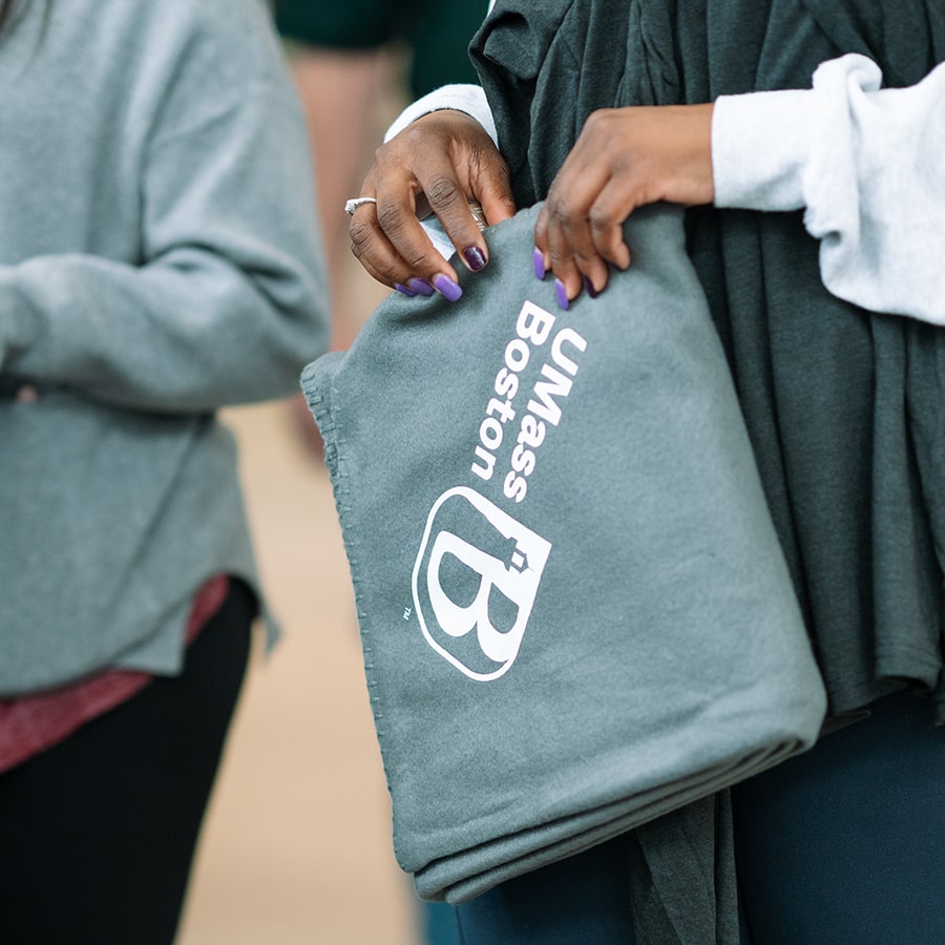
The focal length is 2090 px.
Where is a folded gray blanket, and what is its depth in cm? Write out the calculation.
Position in the image: (560, 563)
Edges: (528, 211), (581, 846)
Size in pixels = sqrt((581 - 528)^2 + (846 - 211)^2) = 637 px
Real size: about 37.6 cm
Depth = focal length * real size / size in pixels = 2090 * 37.6 / 637 = 123.4 cm
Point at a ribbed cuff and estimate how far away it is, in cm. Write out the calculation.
Position in the image: (762, 148)
Edges: (743, 208), (780, 91)
Size in pixels = sqrt((780 - 743)^2 + (208 - 91)^2) = 123 px
Real size: about 6.8 cm
Depth = focal length * real size / size in pixels = 2090 * 6.8 / 123 = 115.5 cm
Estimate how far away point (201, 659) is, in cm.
178.4
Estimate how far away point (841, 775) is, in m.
1.289
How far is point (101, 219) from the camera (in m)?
1.750
